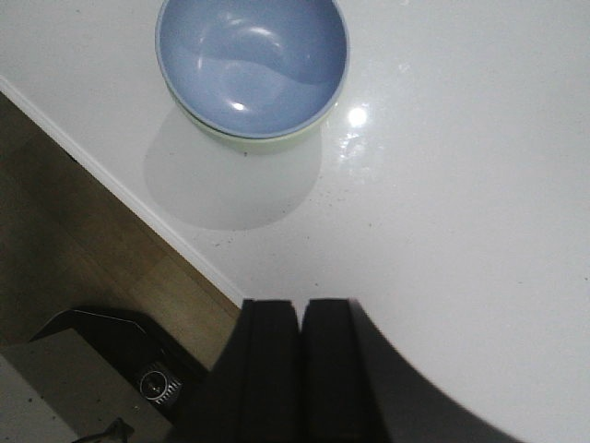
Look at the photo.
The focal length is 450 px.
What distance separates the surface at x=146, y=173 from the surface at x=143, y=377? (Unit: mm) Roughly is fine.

663 mm

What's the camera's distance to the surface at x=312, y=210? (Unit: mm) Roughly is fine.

356 mm

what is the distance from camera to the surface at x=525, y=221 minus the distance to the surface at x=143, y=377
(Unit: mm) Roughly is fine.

-531 mm

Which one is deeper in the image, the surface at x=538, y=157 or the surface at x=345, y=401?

the surface at x=538, y=157

